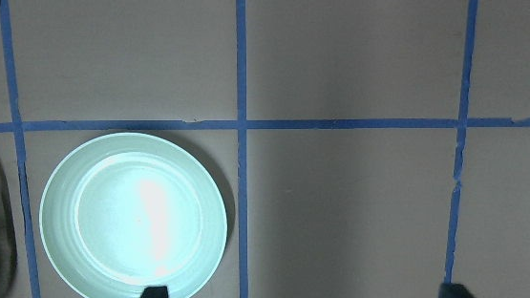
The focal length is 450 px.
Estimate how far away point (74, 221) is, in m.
0.49
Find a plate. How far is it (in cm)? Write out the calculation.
Location: (134, 214)
Endpoints: (41, 232), (224, 209)
Size in the image = √((224 - 41)² + (232 - 209)²) = 184 px
Physical size ≈ 19.8 cm
Distance from the camera = focal length · physical size / size in the image = 450 · 19.8 / 184 = 48.4 cm
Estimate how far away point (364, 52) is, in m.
0.47
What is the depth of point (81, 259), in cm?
49.7
